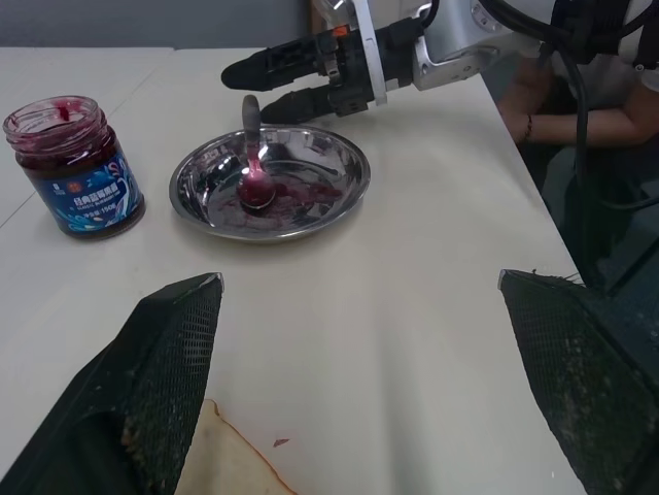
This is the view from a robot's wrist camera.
For this image, is the spoon less than 20 inches away from the camera? (Y/N) -> Y.
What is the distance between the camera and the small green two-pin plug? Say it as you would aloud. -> Not found.
Locate the round steel dish with one point. -> <340, 195>
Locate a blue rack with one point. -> No blue rack visible.
Give an estimate of the distance between pixel <158, 330> and pixel <280, 79>. Say it as you would aloud. -> Eleven inches.
